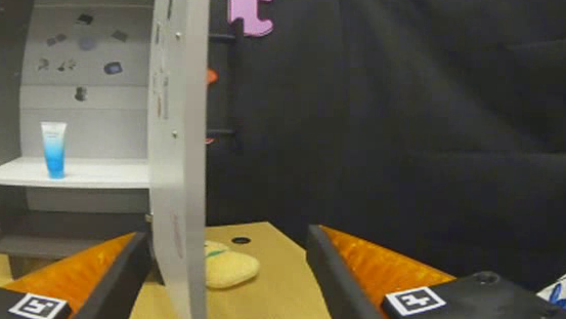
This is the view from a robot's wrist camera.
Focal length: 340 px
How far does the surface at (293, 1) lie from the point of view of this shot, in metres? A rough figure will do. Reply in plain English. The estimated depth of the surface at (293, 1) from the camera is 1.14 m.
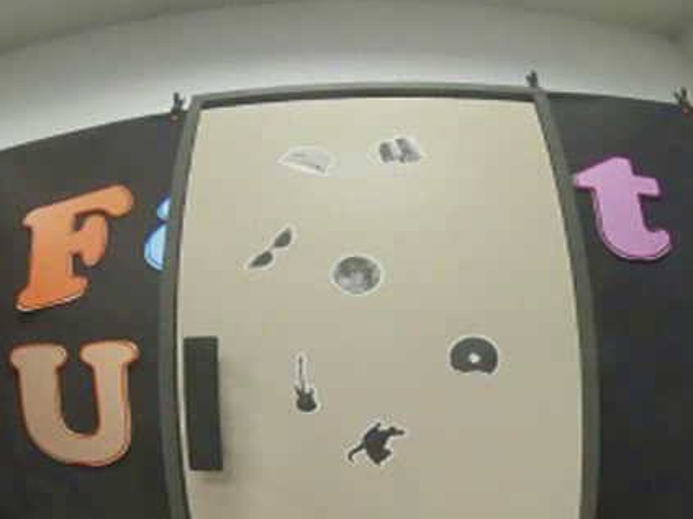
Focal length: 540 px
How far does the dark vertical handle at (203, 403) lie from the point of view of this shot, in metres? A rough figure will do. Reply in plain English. The estimated depth of the dark vertical handle at (203, 403) from the camera is 0.49 m.
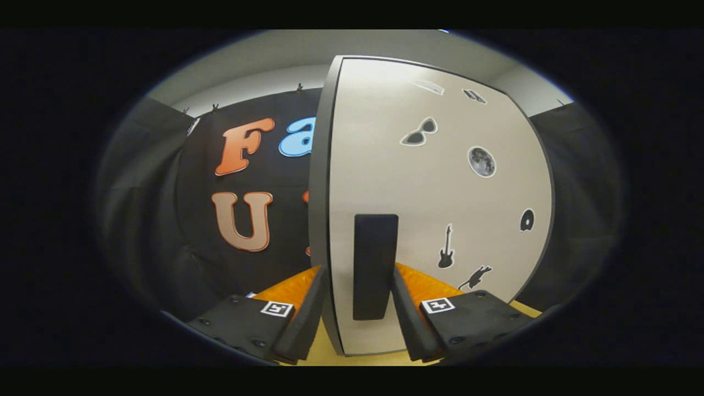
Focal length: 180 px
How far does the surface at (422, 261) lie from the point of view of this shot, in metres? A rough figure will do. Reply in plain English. The estimated depth of the surface at (422, 261) from the camera is 0.17 m.
